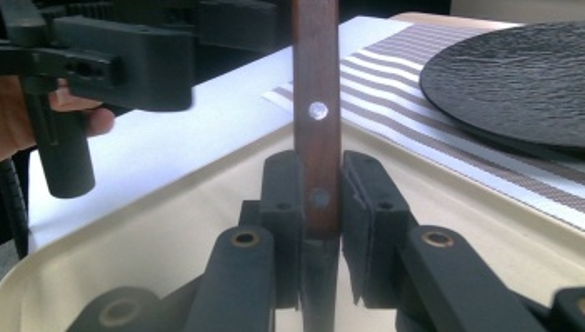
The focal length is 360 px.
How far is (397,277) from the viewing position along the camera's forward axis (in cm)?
7.6

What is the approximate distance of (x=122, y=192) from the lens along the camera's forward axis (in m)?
0.30

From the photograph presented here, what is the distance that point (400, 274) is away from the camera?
75 mm

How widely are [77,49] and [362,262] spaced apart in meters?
0.09

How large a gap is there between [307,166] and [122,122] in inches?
15.58

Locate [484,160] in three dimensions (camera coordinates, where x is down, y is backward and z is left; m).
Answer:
(-0.003, -0.244, -0.128)

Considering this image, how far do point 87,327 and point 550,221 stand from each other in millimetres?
205

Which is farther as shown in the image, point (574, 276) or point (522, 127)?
point (522, 127)

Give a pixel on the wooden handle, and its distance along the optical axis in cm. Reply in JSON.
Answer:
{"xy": [315, 85], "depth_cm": 9.2}

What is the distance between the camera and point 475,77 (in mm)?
318

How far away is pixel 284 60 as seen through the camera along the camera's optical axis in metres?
0.47

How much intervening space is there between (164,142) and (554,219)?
1.044ft

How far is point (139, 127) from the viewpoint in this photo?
0.40m

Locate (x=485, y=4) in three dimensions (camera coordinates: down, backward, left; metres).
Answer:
(-0.638, -1.421, -0.761)

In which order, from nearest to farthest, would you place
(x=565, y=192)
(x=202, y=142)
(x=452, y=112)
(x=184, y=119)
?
(x=565, y=192) < (x=452, y=112) < (x=202, y=142) < (x=184, y=119)

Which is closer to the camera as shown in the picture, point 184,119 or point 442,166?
point 442,166

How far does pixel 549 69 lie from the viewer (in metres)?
0.31

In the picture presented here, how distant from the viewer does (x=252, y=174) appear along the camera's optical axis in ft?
0.93
